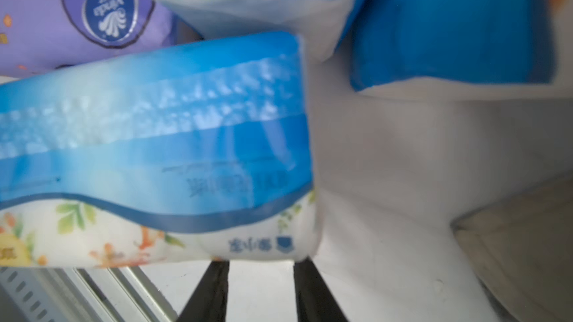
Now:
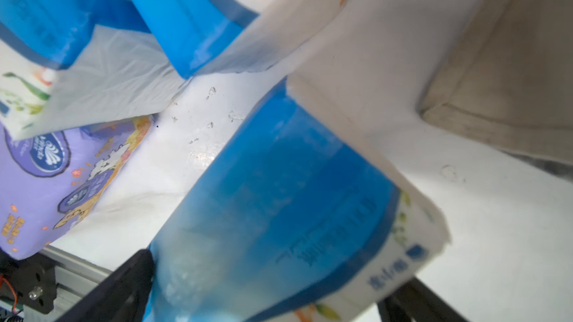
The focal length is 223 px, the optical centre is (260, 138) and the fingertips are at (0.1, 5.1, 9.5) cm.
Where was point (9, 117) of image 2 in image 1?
out of view
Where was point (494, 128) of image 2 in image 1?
[506, 285]
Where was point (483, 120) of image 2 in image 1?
[500, 271]
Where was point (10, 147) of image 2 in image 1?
out of view
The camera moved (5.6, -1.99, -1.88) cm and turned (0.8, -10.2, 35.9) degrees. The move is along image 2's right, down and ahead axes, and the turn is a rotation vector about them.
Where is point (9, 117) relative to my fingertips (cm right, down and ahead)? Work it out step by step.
Match in image 1: out of view, so can't triangulate
Depth by eye ~ 8.3 cm
Right of the camera = (x - centre x) * depth / focal length = (9 - 260) * 8.3 / 223 = -9.3 cm
Down from the camera = (y - centre y) * depth / focal length = (117 - 138) * 8.3 / 223 = -0.8 cm
Offset = (right, down, depth) - fingertips = (-9.3, -0.8, 8.3) - (0.1, 5.1, 9.5) = (-9.4, -5.9, -1.2) cm
Between the fingers? no
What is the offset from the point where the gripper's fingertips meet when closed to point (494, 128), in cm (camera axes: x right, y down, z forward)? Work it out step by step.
Match in image 1: (506, 285)
Lens distortion: small
With the camera's turn undone = (506, 285) rotated by (-0.8, 10.2, -35.9) degrees = (678, 94)
Shift in x = 678 - 494 = 184 px
Pixels from centre = 678 - 260 = 418 px
Depth = (focal length * move right - pixels from centre * move ahead) / shift = (223 * 5.6 - 418 * (-1.88)) / 184 = (1248.8 - (-785.84)) / 184 = 2034.64 / 184 = 11.1 cm
Right of the camera = (x - centre x) * depth / focal length = (494 - 260) * 11.1 / 223 = 11.6 cm
Down from the camera = (y - centre y) * depth / focal length = (128 - 138) * 11.1 / 223 = -0.5 cm
Offset = (right, down, depth) - fingertips = (11.6, -0.5, 11.1) - (0.1, 5.1, 9.5) = (11.5, -5.6, 1.6) cm
Between the fingers? no
